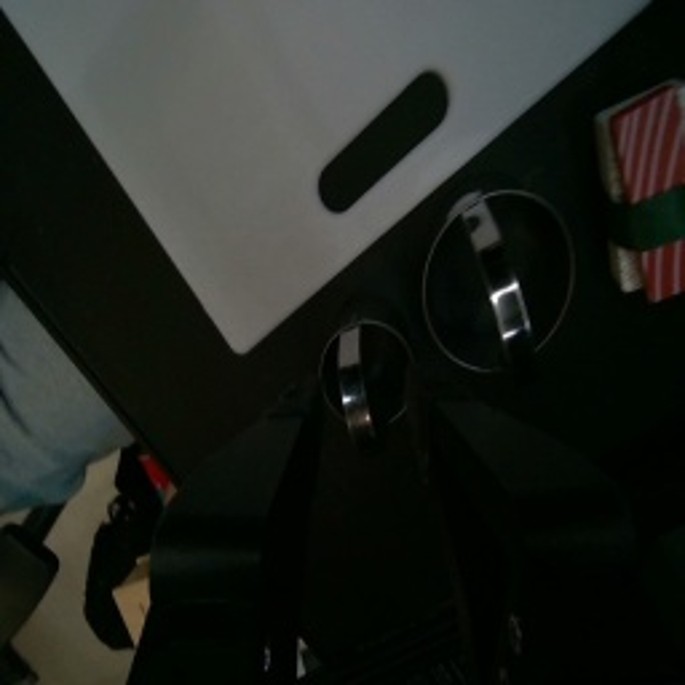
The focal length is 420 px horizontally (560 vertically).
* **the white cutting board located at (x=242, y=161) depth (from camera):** 25 centimetres.
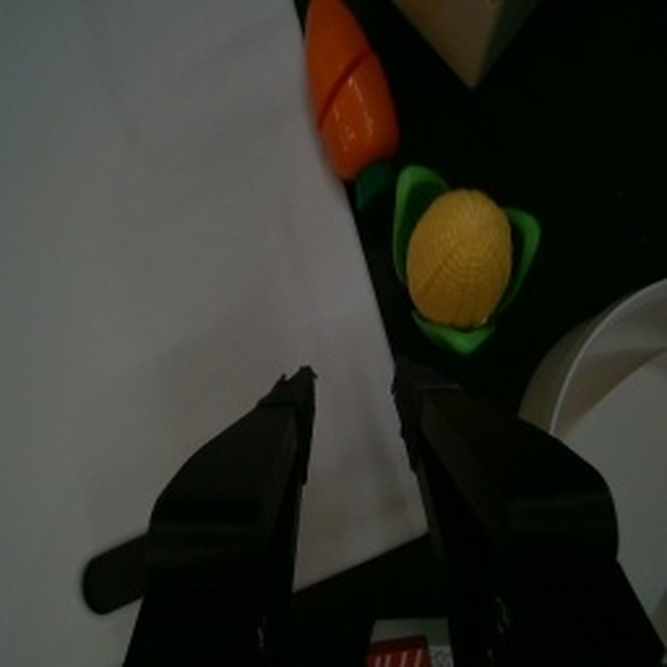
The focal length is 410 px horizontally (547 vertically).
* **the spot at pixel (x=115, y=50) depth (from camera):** 24 centimetres.
